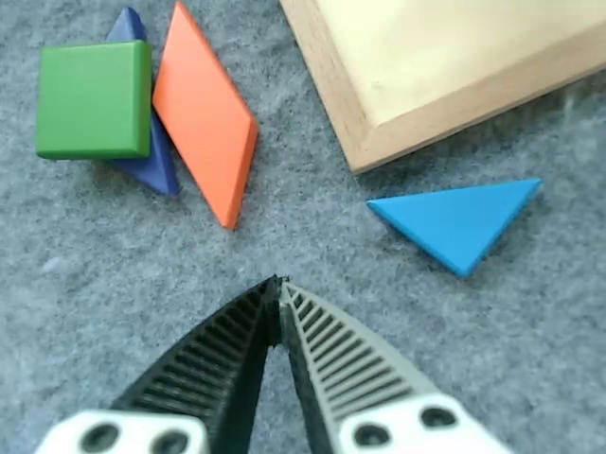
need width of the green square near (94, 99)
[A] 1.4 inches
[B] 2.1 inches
A
